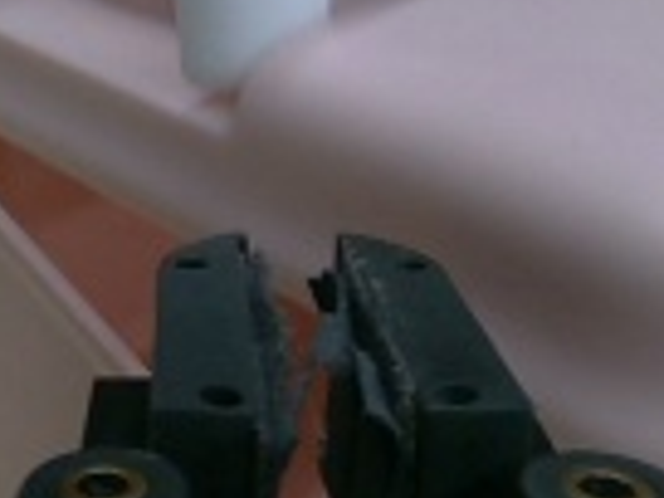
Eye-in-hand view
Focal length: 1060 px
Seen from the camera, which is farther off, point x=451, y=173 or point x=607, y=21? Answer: point x=607, y=21
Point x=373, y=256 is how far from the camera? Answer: approximately 9.7 centimetres
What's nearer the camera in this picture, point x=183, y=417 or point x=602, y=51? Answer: point x=183, y=417
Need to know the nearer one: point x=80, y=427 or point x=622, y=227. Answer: point x=622, y=227
